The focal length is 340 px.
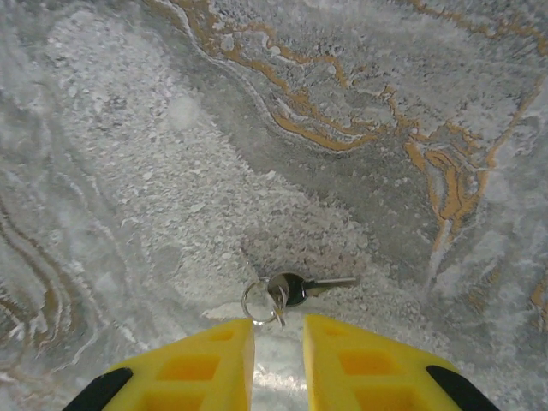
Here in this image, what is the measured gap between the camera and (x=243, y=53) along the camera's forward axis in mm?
114

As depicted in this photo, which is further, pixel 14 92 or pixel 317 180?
pixel 14 92

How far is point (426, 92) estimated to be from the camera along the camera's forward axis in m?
0.103

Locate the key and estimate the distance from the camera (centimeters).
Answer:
(300, 286), 11.2 centimeters

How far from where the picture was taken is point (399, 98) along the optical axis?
0.344 feet

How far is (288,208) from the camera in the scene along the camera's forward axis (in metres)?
0.114

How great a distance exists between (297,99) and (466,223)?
0.066m

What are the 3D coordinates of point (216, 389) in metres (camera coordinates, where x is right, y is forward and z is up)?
(-0.010, 0.058, -0.032)

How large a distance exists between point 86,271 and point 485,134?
151 mm

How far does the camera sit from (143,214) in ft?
0.412

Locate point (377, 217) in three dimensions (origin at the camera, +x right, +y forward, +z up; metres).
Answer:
(0.033, 0.108, -0.004)

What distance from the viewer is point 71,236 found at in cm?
13.3

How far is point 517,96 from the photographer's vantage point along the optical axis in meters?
0.098

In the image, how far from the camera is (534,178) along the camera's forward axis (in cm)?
9.8

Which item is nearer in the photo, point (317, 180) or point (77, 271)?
point (317, 180)

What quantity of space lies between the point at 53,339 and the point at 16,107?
0.317 feet

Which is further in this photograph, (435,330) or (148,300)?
(148,300)

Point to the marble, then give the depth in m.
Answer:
[171,128], 0.121 m

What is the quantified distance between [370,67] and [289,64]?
0.086ft
